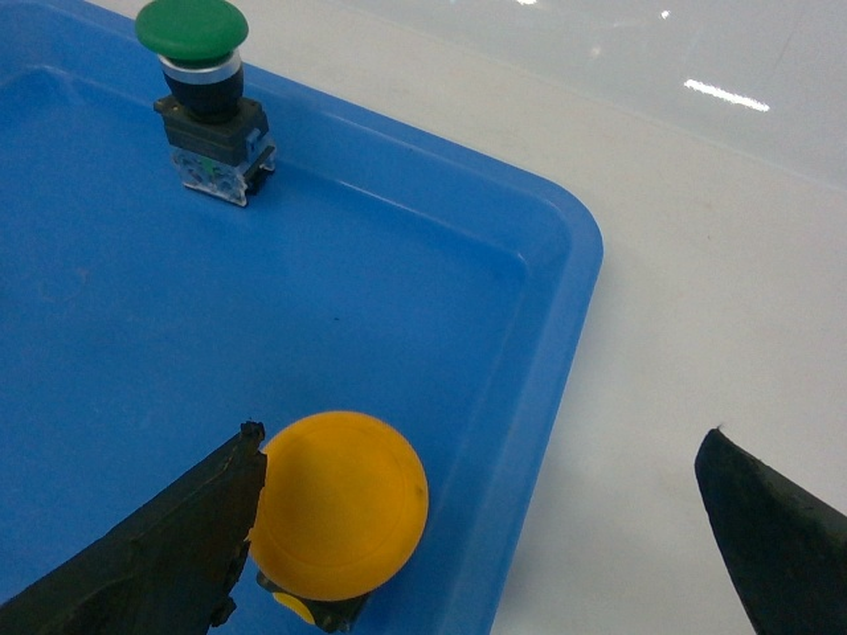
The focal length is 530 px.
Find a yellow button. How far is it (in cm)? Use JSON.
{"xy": [342, 502], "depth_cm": 10.7}
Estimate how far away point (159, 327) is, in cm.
20.6
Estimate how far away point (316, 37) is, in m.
0.334
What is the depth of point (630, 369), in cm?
22.8
